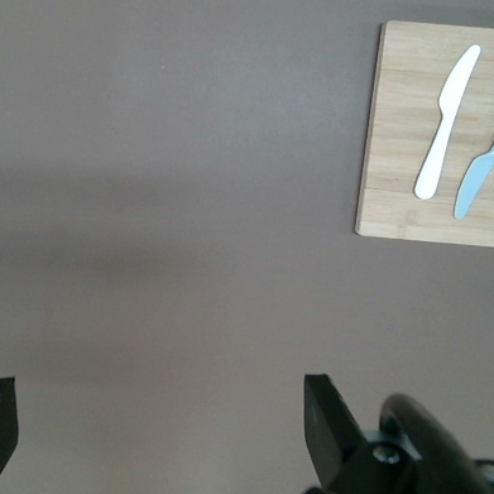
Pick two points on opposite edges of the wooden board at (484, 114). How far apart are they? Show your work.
True size ≈ 23.8 cm
Edge pixels: (474, 244), (491, 30)
Apparent size = sqrt((491 - 474)^2 + (244 - 30)^2) = 215 px
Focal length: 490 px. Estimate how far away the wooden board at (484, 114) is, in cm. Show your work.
Depth = focal length * true size / apparent size = 490 * 23.8 / 215 = 54.2 cm
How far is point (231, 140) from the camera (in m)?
0.562
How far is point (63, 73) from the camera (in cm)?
55.6
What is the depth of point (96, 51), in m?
0.551
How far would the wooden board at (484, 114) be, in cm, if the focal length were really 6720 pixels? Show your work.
Depth = focal length * true size / apparent size = 6720 * 23.8 / 215 = 743.9 cm
